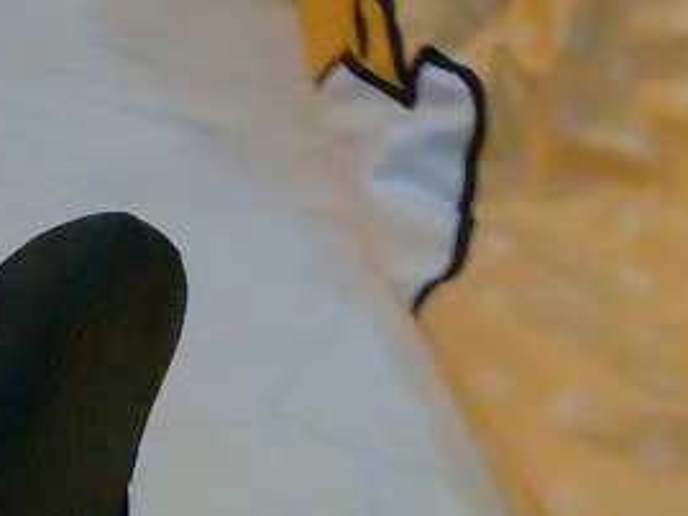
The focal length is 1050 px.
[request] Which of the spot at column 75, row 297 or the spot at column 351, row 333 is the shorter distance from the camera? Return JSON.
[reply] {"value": "spot at column 75, row 297"}
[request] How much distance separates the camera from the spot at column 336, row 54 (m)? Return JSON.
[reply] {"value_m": 0.394}
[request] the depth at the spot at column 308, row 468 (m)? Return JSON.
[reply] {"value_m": 0.322}
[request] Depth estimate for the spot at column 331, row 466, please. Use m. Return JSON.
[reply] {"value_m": 0.321}
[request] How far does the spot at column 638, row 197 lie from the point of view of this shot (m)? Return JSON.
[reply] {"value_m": 0.358}
